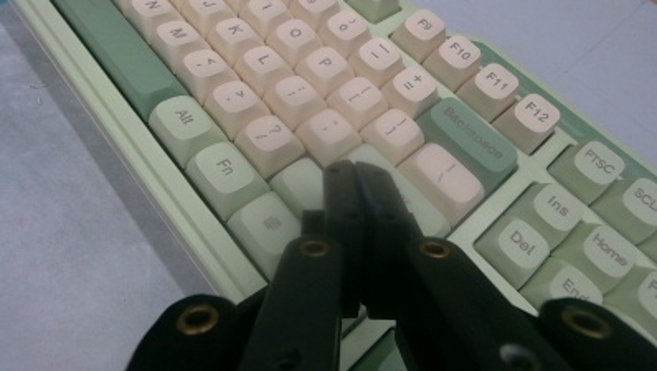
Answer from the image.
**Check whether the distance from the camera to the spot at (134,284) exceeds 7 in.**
No.

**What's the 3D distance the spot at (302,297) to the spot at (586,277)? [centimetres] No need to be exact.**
I'd say 10 cm.

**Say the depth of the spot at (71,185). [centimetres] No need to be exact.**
Somewhere near 13 cm.

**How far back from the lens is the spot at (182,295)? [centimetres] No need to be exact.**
About 12 cm from the camera.

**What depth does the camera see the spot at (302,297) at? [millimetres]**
Roughly 59 mm from the viewpoint.

